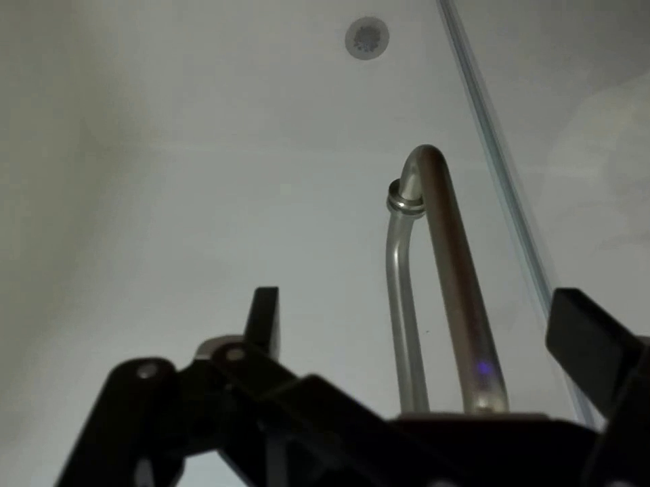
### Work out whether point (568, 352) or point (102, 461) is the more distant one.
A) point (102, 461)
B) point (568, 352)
B

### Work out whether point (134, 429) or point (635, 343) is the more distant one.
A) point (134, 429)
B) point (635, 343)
B

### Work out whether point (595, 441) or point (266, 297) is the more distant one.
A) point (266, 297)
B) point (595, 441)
A

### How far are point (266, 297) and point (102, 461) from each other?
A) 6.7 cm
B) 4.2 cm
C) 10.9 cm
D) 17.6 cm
A

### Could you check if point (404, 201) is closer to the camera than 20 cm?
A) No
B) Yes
A

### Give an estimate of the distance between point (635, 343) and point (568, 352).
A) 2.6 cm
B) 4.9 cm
A

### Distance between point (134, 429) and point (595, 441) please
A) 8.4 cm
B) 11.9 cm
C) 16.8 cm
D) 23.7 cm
A

